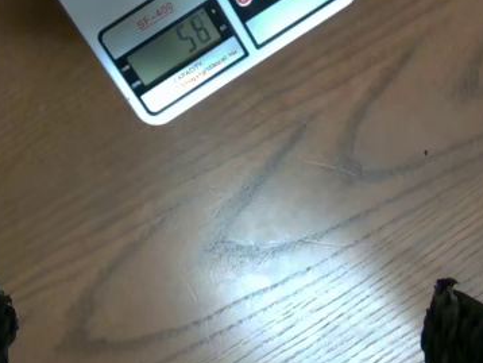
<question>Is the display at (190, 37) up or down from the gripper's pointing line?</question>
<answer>up</answer>
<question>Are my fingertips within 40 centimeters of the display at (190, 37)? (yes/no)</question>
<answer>yes</answer>
